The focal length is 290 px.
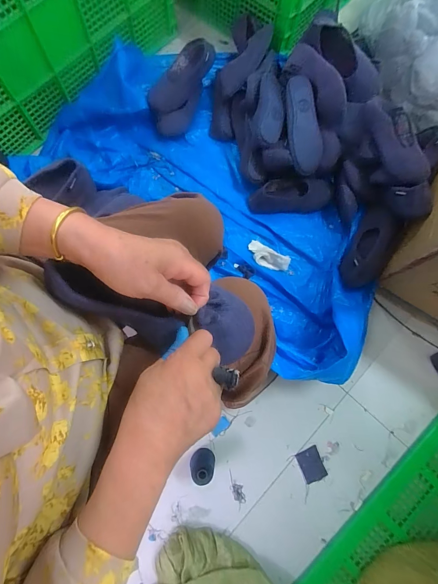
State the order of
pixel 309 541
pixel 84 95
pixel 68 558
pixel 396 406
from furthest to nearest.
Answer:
pixel 84 95 → pixel 396 406 → pixel 309 541 → pixel 68 558

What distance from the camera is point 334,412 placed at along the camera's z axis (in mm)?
813

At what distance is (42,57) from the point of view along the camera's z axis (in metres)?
0.80

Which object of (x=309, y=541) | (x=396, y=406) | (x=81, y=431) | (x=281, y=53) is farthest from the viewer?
(x=281, y=53)

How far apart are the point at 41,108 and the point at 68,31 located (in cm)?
21.4

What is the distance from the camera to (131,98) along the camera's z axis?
0.93m

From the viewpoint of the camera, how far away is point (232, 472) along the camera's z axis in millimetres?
748

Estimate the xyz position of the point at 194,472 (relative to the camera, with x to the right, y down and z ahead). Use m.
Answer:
(-0.059, 0.426, 0.651)

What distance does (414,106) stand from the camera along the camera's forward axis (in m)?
1.07

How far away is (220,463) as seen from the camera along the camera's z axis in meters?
0.75

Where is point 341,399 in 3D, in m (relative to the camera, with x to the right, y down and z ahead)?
(0.337, 0.306, 0.821)

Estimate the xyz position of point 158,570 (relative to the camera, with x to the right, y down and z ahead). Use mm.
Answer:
(-150, 685, 662)

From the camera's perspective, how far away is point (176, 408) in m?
0.25

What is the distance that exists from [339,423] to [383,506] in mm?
225

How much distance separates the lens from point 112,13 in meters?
0.89

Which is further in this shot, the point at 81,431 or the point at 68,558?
the point at 81,431

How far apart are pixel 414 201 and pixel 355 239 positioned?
16.0 centimetres

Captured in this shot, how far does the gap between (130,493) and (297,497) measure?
72.3 centimetres

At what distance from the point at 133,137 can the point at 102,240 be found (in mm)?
881

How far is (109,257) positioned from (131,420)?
0.14 metres

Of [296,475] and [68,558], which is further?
[296,475]

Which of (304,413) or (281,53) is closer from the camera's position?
(304,413)

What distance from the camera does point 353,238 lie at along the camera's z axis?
0.88 meters
